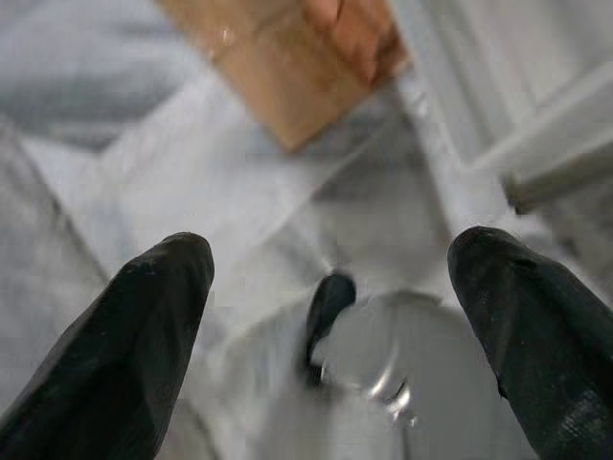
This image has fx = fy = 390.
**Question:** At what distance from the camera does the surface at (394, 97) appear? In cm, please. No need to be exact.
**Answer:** 72 cm or so.

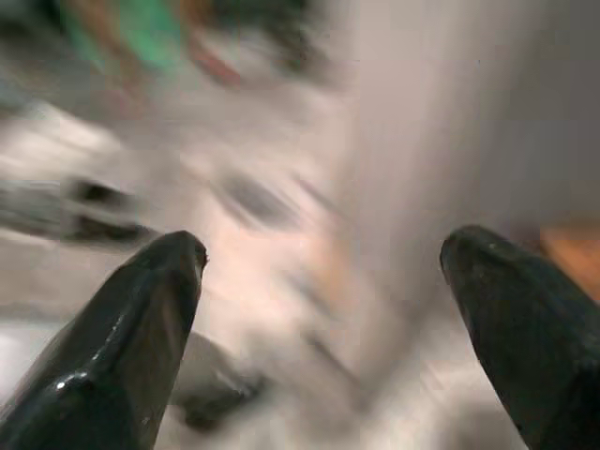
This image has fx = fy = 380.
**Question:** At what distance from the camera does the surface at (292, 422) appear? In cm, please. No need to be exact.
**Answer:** 82 cm or so.

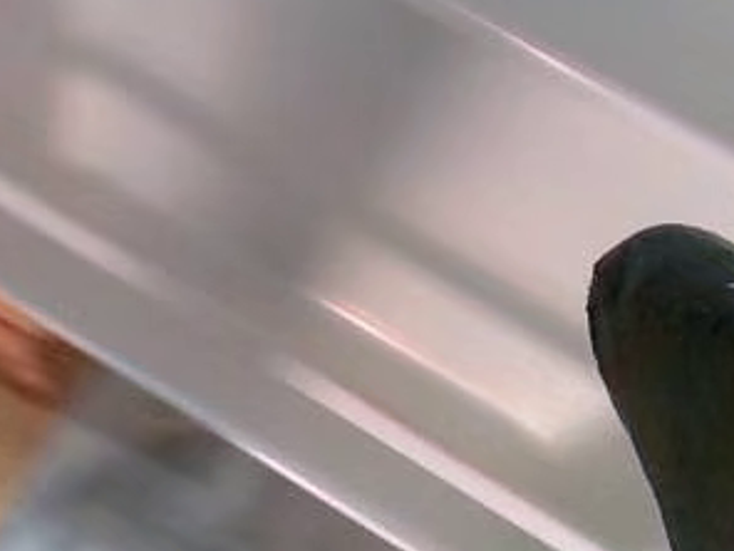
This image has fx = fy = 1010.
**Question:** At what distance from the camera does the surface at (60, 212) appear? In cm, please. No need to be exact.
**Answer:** 39 cm or so.

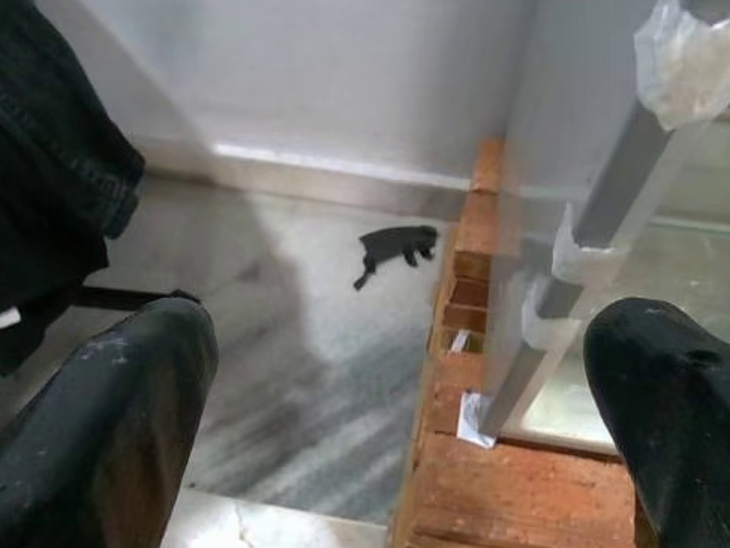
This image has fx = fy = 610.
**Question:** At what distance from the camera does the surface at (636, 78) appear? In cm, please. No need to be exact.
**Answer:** 23 cm or so.

